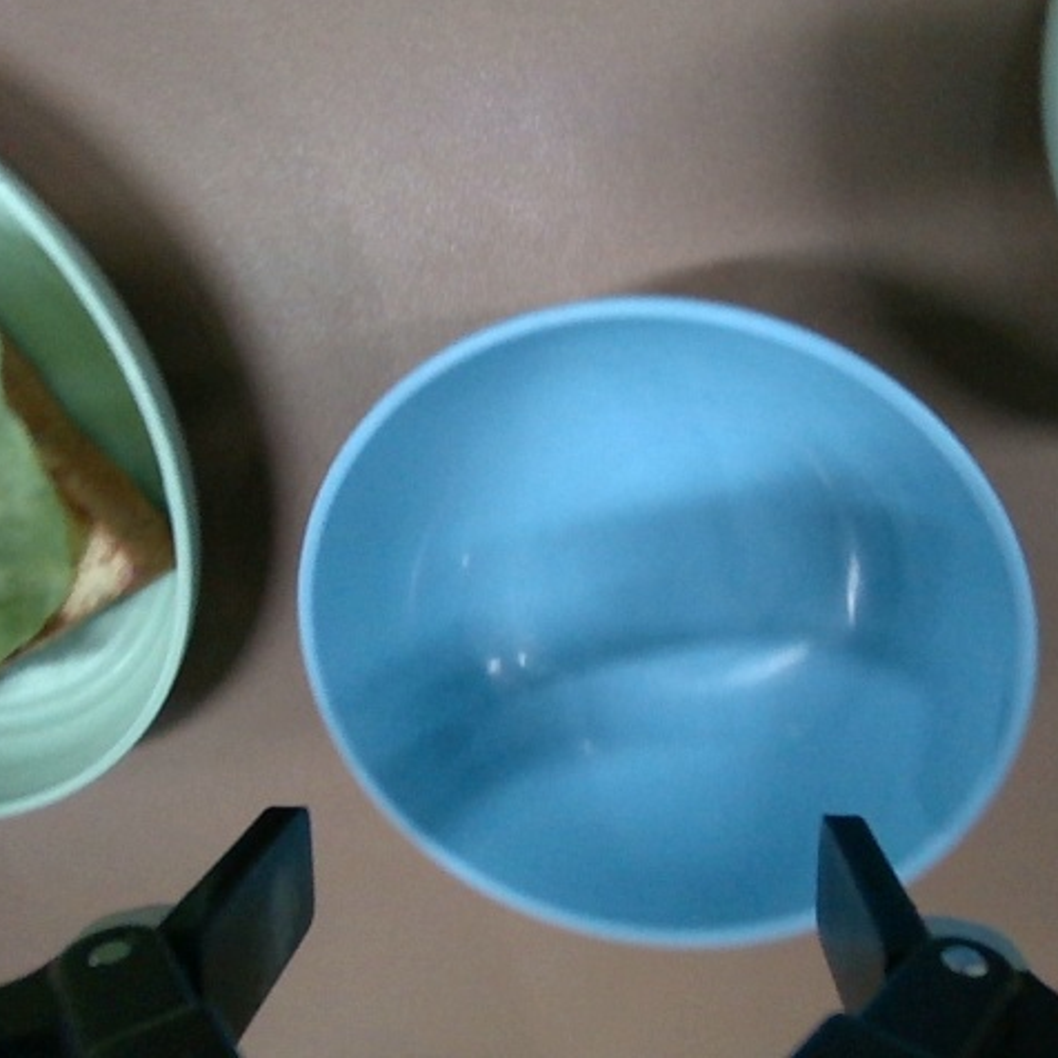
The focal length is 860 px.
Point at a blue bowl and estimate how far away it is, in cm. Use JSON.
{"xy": [667, 616], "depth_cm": 20.9}
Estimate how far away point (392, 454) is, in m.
0.158
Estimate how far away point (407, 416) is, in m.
0.151
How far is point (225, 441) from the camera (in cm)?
21.1
